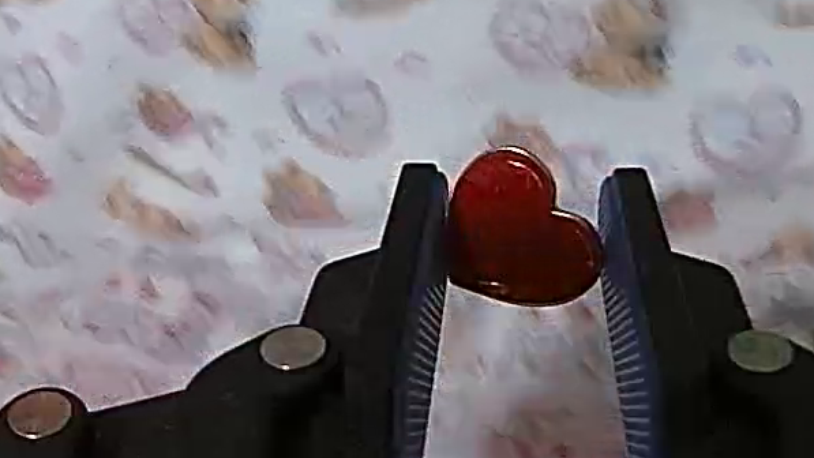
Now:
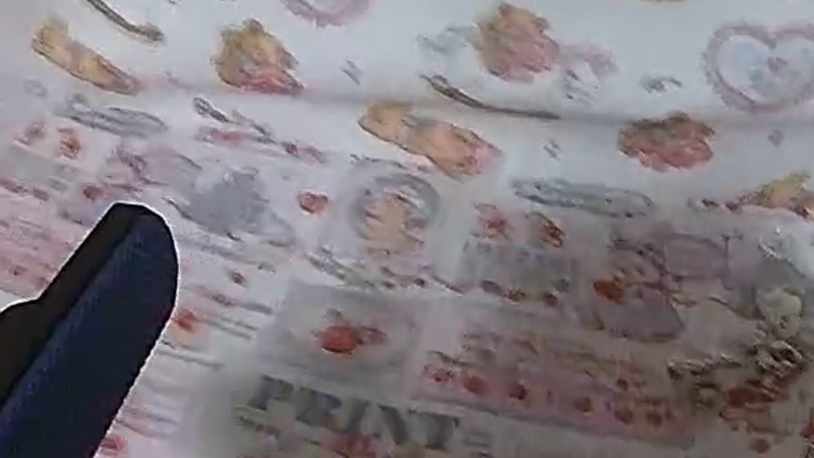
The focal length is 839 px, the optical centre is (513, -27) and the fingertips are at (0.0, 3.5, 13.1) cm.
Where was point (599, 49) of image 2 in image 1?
[595, 144]
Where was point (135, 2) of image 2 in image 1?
[187, 159]
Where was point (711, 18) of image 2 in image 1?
[688, 101]
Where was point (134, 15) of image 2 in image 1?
[187, 171]
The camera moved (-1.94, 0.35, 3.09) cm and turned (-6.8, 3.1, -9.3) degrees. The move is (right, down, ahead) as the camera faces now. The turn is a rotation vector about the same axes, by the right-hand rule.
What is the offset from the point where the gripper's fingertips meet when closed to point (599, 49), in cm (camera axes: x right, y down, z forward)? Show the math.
In image 1: (595, 144)
Lens distortion: small
Without the rotation = (595, 144) rotated by (6.8, -3.1, 9.3) degrees = (528, 49)
Shift in x = 528 − 599 = -71 px
Pixels from centre = 528 − 513 = 15 px
Depth = (focal length × move right − pixels from centre × move ahead) ÷ shift = (839 × (-1.94) − 15 × 3.09) ÷ (-71) = (-1627.66 − 46.35) ÷ (-71) = -1674.01 ÷ (-71) = 23.6 cm
Right of the camera = (x − centre x) × depth ÷ focal length = (599 − 513) × 23.6 ÷ 839 = 2.4 cm
Down from the camera = (y − centre y) × depth ÷ focal length = (49 − (-27)) × 23.6 ÷ 839 = 2.1 cm
Offset = (right, down, depth) − fingertips = (2.4, 2.1, 23.6) − (0.0, 3.5, 13.1) = (2.4, -1.4, 10.5) cm
Between the fingers? no
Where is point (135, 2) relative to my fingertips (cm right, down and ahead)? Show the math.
In image 1: (187, 159)
Lens distortion: too large to triangulate
Estimated depth ≈ 25.7 cm
Right of the camera ≈ -12.5 cm
Down from the camera ≈ 0.9 cm
Offset = (right, down, depth) − fingertips = (-12.5, 0.9, 25.7) − (0.0, 3.5, 13.1) = (-12.5, -2.6, 12.6) cm
Between the fingers? no
